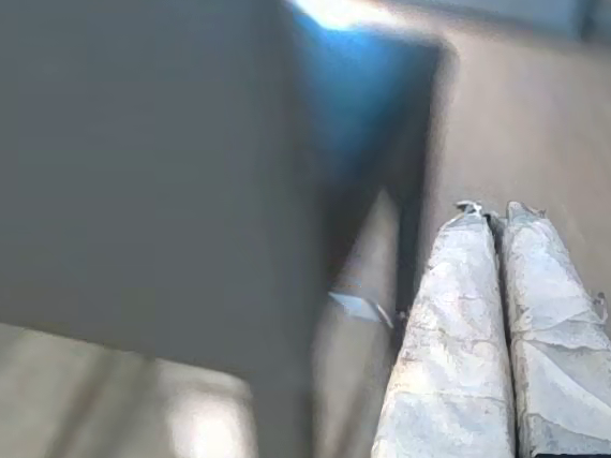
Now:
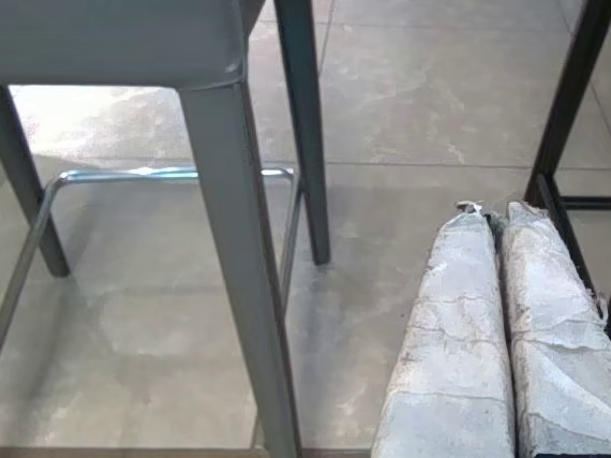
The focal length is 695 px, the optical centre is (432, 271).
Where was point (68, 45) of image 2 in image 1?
[134, 332]
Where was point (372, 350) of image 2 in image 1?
out of view
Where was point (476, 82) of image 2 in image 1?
[602, 213]
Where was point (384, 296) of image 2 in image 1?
hidden
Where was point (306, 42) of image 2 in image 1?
[420, 211]
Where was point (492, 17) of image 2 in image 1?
out of view
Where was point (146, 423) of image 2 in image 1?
out of view
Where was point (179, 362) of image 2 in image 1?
out of view
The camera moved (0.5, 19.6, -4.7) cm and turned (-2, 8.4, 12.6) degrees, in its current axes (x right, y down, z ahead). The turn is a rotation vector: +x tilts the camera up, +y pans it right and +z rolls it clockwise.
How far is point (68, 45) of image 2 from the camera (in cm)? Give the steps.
Match in image 1: (134, 332)
Lens distortion: small
Corrected for the turn = (134, 332) rotated by (2, -8.4, -12.6) degrees = (27, 391)
Disparity in y = 391 - 45 = 346 px
Pixels from centre = 391 - 271 = 120 px
Depth = (focal length * move down - pixels from centre * move ahead) / disparity = (695 * 19.6 - 120 * (-4.7)) / 346 = (13622 - (-564)) / 346 = 14186 / 346 = 41.0 cm
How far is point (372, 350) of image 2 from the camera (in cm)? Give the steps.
Match in image 1: out of view, so can't triangulate
Depth ~ 97.7 cm
